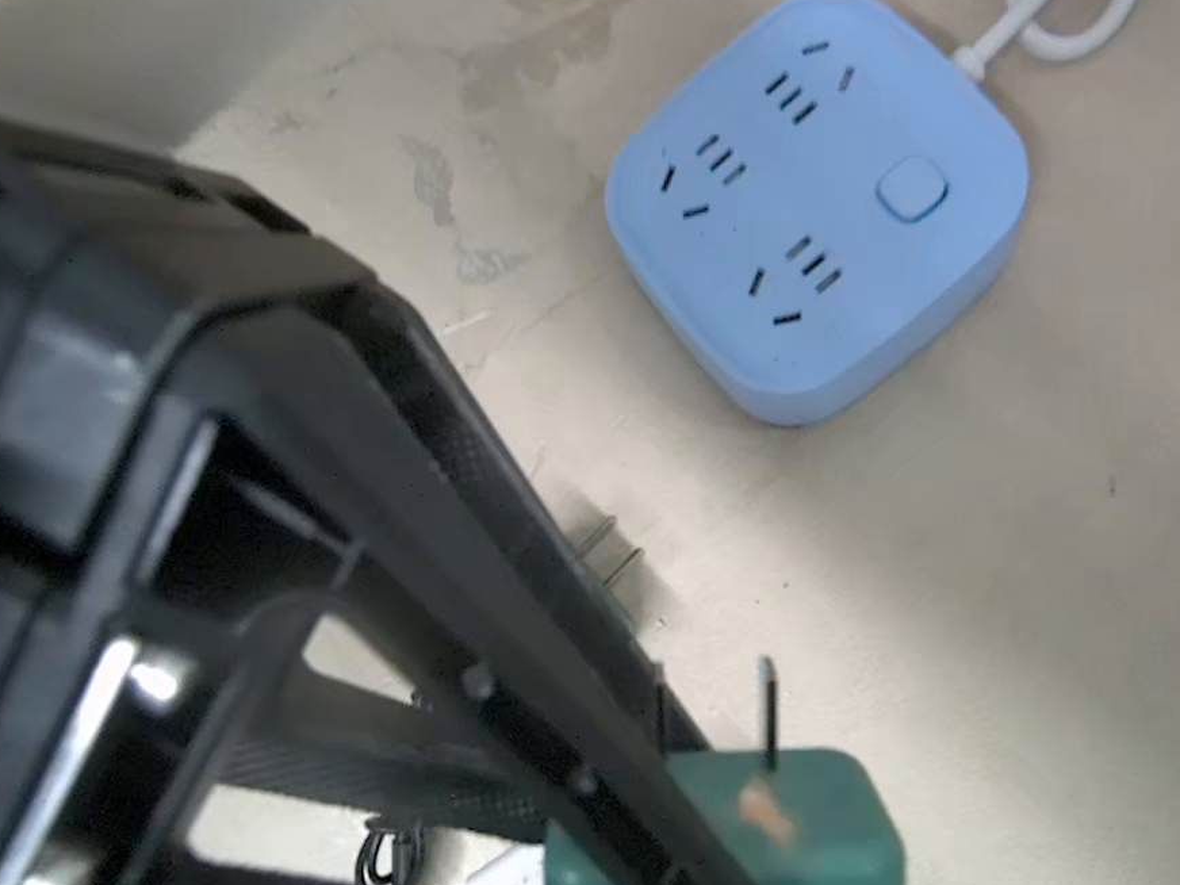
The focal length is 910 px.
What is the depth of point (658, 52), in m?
0.31
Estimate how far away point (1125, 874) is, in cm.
22.8
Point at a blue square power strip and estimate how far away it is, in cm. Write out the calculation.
Position in the image: (819, 192)
Edges: (674, 326), (965, 76)
Size in pixels = sqrt((965 - 674)**2 + (326 - 76)**2) = 384 px
Real size ~ 10.0 cm
Depth = focal length * real size / size in pixels = 910 * 10.0 / 384 = 23.7 cm
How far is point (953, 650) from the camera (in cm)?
24.9
